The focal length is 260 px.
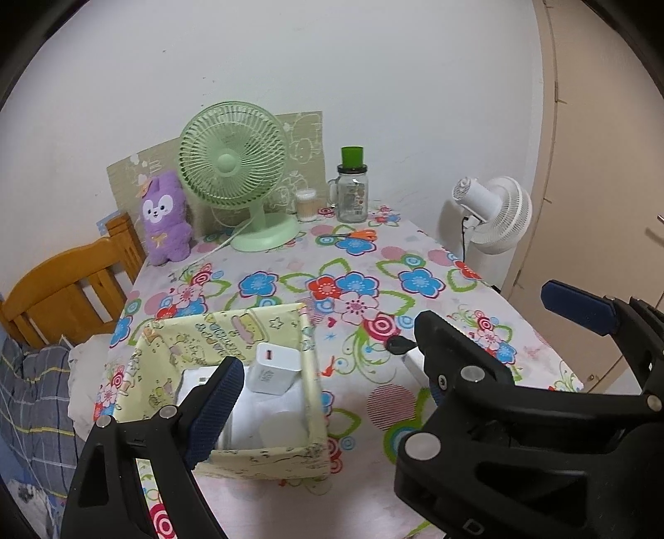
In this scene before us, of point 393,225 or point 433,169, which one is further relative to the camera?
point 433,169

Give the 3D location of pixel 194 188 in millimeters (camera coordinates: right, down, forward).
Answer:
(-272, -196, 414)

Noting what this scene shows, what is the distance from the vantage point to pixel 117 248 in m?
0.503

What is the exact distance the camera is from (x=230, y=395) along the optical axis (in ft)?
0.320

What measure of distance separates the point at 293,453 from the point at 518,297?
1.517 m

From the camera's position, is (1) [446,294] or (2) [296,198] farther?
(2) [296,198]

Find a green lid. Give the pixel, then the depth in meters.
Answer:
[352, 157], 0.527 meters

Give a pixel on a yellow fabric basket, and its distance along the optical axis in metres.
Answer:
(249, 328), 0.261 metres

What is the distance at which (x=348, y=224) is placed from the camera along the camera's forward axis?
617 mm

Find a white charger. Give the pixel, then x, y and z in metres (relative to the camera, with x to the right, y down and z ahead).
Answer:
[274,369], at (-0.058, 0.077, 0.235)

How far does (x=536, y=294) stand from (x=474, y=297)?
3.559 ft

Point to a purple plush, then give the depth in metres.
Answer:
(164,216), 0.481 metres

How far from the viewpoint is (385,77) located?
52.0 centimetres

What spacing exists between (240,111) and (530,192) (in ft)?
4.337

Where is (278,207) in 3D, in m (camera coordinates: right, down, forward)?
(-0.156, -0.230, 0.675)

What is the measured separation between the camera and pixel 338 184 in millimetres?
576

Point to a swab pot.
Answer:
(306, 205)

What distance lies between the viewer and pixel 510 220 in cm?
63.2

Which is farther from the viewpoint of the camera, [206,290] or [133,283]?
[133,283]

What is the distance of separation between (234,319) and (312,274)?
0.225 metres

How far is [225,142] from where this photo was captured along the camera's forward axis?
13.91 inches

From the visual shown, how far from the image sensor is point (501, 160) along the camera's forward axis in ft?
2.644

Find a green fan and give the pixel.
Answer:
(235,166)
